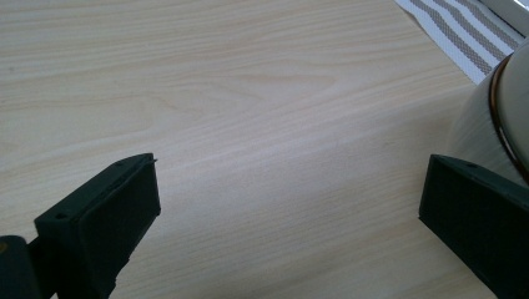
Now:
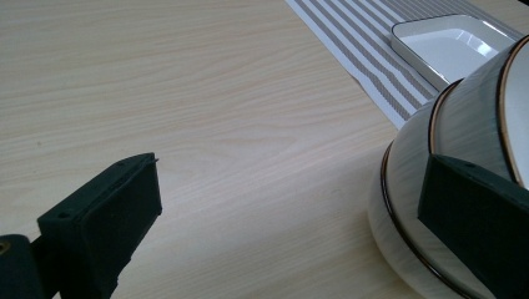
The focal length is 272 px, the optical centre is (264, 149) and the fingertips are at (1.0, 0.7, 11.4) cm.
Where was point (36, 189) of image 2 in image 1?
[4, 123]
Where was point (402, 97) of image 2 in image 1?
[470, 38]
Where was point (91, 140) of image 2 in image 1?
[77, 68]
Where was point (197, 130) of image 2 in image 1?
[211, 62]
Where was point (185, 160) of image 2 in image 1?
[194, 97]
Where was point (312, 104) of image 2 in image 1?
[356, 39]
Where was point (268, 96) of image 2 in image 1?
[300, 28]
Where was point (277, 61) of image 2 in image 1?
out of view
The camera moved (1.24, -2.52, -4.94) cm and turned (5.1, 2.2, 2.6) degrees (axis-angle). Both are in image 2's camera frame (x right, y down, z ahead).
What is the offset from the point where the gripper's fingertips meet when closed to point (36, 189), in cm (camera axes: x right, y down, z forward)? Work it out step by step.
Match in image 1: (4, 123)
Lens distortion: small
Without the rotation = (4, 123) rotated by (-5.1, -2.2, -2.6) degrees = (-16, 159)
Parallax in x = -16 - 36 = -52 px
Pixels from centre = -16 - 264 = -280 px
Depth = (focal length * move right - pixels from centre * move ahead) / parallax = (272 * 1.24 - (-280) * (-4.94)) / (-52) = (337.28 - 1383.2) / (-52) = -1045.92 / (-52) = 20.1 cm
Right of the camera ≈ -17.1 cm
Down from the camera ≈ 3.0 cm
Offset = (right, down, depth) - fingertips = (-17.1, 3.0, 20.1) - (1.0, 0.7, 11.4) = (-18.1, 2.3, 8.7) cm
Would closing now pinch that exact spot? no
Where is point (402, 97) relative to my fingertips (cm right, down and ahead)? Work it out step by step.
Match in image 1: (470, 38)
Lens distortion: small
Without the rotation = (470, 38) rotated by (-5.1, -2.2, -2.6) degrees = (443, 60)
Parallax in x = 443 - 402 = 41 px
Pixels from centre = 443 - 264 = 179 px
Depth = (focal length * move right - pixels from centre * move ahead) / parallax = (272 * 1.24 - 179 * (-4.94)) / 41 = (337.28 - (-884.26)) / 41 = 1221.54 / 41 = 29.8 cm
Right of the camera = (x - centre x) * depth / focal length = (402 - 264) * 29.8 / 272 = 15.1 cm
Down from the camera = (y - centre y) * depth / focal length = (97 - 149) * 29.8 / 272 = -5.7 cm
Offset = (right, down, depth) - fingertips = (15.1, -5.7, 29.8) - (1.0, 0.7, 11.4) = (14.1, -6.4, 18.4) cm
Would closing now pinch that exact spot? no
